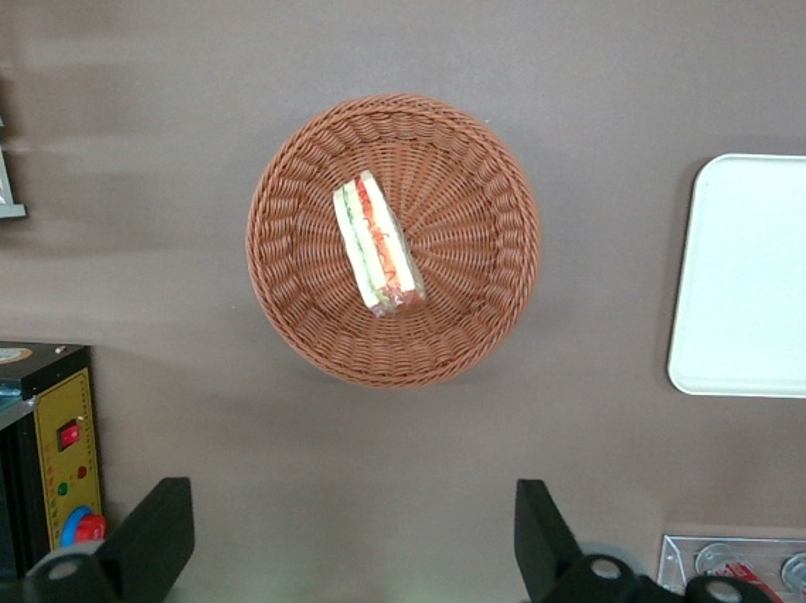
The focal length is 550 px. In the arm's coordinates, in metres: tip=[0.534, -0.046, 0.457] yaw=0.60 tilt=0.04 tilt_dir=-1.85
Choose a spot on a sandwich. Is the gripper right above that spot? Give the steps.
Sandwich: at (387, 276)
Going straight down, the gripper lands at: (395, 299)
Offset right in the picture ≈ -0.006 m
Offset up in the picture ≈ 0.019 m
Picture right, in the arm's axes = (cos(yaw), sin(yaw)) = (cos(0.60), sin(0.60)) = (0.825, 0.565)
Picture up, in the arm's axes = (-sin(yaw), cos(yaw)) = (-0.565, 0.825)
Move = offset right · picture right + offset up · picture up = -0.006 · (0.825, 0.565) + 0.019 · (-0.565, 0.825) = (-0.016, 0.012) m
New position = tip + move = (0.534, -0.046) + (-0.016, 0.012) = (0.518, -0.034) m
Distance to move = √((-0.016)² + 0.012²) = 0.02000 m
Lined up (within 0.02 m)? 0.02000 ≥ 0.02, so no
